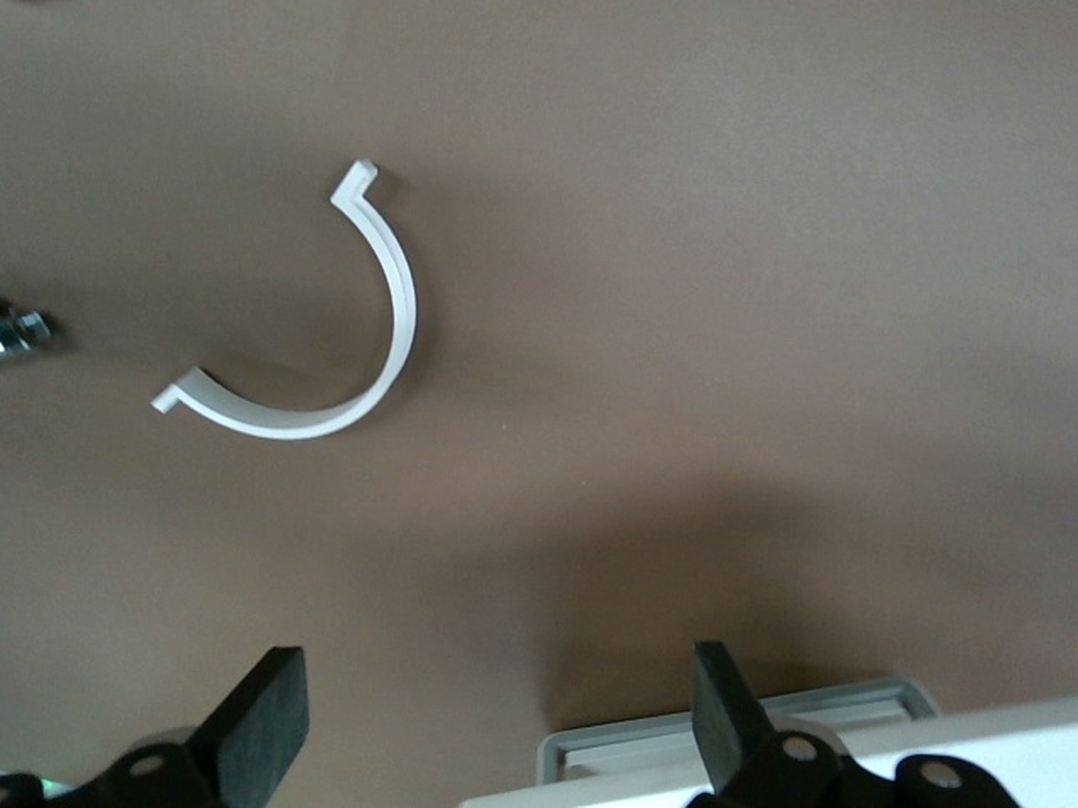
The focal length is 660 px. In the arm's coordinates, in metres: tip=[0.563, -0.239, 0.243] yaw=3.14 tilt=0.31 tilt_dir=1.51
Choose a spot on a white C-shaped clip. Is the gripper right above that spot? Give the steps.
White C-shaped clip: at (401, 312)
Spot straight below the gripper: (533, 355)
Error right in the picture ≈ -0.072 m
Error up in the picture ≈ 0.032 m
Picture right, in the arm's axes = (cos(yaw), sin(yaw)) = (cos(3.14), sin(3.14)) = (-1.000, 0.002)
Picture up, in the arm's axes = (-sin(yaw), cos(yaw)) = (-0.002, -1.000)
Move = error right × picture right + error up × picture up = -0.072 × (-1.000, 0.002) + 0.032 × (-0.002, -1.000) = (0.072, -0.032) m
New position = tip + move = (0.563, -0.239) + (0.072, -0.032) = (0.635, -0.271) m
Length of the move = √(0.072² + (-0.032)²) = 0.079 m
Lined up (within 0.02 m)? 0.079 ≥ 0.02, so no
